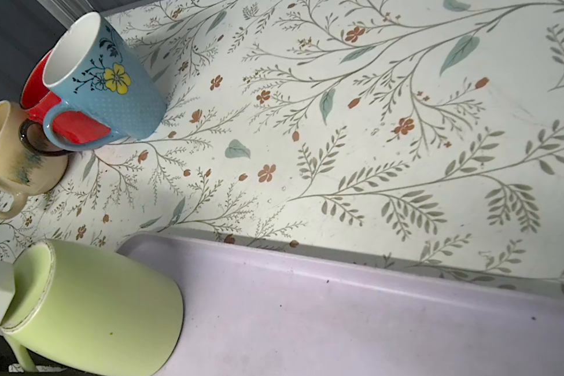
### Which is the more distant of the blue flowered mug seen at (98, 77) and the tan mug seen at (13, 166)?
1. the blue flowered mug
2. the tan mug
2. the tan mug

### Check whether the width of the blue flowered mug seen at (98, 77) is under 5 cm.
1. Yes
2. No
2. No

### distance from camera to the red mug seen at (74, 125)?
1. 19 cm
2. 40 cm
2. 40 cm

